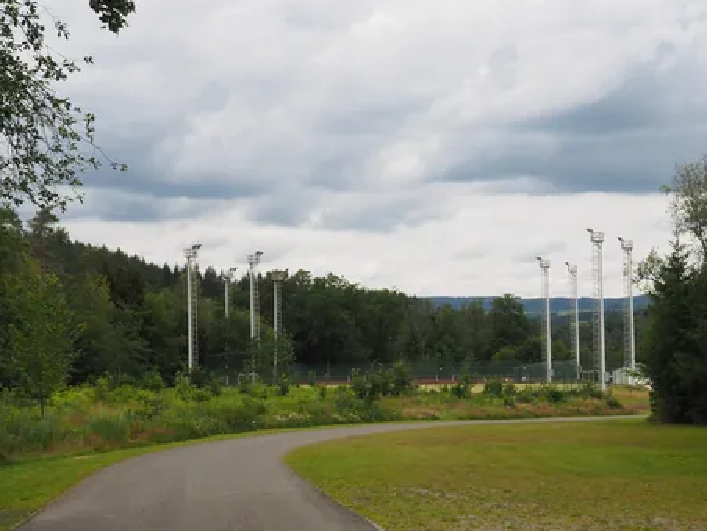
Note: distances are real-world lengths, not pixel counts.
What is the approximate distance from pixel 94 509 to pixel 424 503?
572 cm

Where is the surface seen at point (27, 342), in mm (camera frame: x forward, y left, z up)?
(38681, 12457, -2972)

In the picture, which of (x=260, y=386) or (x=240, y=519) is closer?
(x=240, y=519)

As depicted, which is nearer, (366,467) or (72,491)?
(72,491)

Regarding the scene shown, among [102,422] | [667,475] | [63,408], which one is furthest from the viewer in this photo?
[63,408]

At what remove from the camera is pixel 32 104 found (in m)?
14.1

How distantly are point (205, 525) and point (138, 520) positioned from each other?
1386mm

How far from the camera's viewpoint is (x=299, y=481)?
2142 centimetres

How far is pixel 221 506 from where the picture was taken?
55.8ft

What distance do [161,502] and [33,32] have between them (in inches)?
333

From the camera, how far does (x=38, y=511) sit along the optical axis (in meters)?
17.0

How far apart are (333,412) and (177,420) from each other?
1338 centimetres

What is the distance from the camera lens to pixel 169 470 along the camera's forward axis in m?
24.8

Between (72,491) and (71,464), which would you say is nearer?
(72,491)

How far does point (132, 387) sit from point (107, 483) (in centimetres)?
4136

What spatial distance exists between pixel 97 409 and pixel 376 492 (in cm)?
2934

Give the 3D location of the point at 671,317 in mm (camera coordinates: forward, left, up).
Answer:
(52070, -17190, -2766)

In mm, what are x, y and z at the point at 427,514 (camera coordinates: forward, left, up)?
(15926, -1216, -4083)

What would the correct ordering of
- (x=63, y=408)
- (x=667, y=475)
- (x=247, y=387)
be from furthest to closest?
1. (x=247, y=387)
2. (x=63, y=408)
3. (x=667, y=475)

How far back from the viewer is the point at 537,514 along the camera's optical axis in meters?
15.9

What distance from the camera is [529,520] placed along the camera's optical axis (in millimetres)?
15094

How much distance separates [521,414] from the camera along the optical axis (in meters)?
63.9

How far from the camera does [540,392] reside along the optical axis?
70.9m
